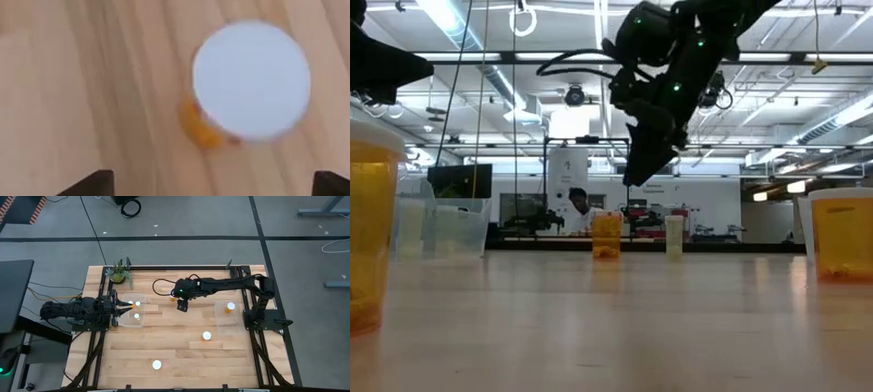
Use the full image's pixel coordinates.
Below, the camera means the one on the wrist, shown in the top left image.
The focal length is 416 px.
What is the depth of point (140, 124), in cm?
21.3
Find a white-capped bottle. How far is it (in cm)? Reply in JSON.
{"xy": [249, 85], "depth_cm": 15.3}
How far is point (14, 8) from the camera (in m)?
0.216
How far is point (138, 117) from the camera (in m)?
0.214
